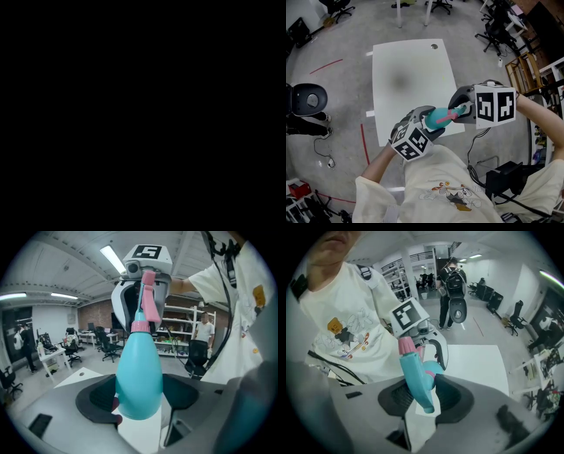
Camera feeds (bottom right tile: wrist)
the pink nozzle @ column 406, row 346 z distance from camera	6.1 cm
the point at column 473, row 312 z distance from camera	215.8 cm
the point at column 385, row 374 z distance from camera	23.1 cm
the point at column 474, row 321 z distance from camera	188.3 cm
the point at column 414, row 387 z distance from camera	7.0 cm
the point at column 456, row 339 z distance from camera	159.0 cm
